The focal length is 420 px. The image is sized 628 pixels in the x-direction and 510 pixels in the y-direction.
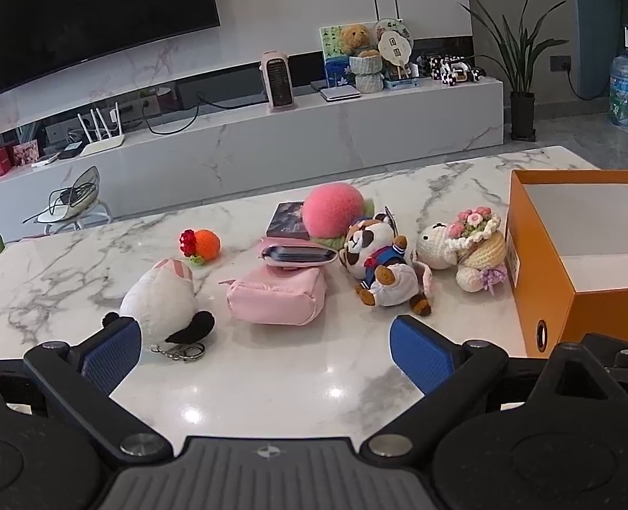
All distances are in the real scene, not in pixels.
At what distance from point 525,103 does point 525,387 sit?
195.9 centimetres

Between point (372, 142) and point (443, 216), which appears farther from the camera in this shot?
point (372, 142)

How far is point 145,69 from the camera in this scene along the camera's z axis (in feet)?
5.142

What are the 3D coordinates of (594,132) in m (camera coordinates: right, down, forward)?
(1.466, -0.582, 1.763)

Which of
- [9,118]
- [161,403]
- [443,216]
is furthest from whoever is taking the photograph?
[9,118]

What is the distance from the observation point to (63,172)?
149.2 centimetres

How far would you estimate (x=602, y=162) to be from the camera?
148.9 centimetres

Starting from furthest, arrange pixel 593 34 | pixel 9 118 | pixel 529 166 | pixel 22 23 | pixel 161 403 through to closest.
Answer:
1. pixel 593 34
2. pixel 9 118
3. pixel 22 23
4. pixel 529 166
5. pixel 161 403

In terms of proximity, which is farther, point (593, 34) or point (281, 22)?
point (593, 34)

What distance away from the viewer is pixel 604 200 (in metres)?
0.389

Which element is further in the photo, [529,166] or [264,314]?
[529,166]

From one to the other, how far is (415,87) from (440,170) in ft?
3.599

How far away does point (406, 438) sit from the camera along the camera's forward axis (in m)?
0.068

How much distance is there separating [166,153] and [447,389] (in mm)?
1617

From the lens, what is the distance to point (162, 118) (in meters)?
1.677

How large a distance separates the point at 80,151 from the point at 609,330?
5.892 feet

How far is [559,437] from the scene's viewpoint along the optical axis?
6.0 cm

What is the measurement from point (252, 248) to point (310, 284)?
190 millimetres

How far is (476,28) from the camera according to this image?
1693 mm

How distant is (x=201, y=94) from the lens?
167.4 cm

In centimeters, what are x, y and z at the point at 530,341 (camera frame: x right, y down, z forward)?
(19.3, 7.9, 33.6)

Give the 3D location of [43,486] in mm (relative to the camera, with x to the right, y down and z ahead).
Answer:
(-37, 35, 45)

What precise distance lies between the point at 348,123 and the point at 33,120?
143.7 cm
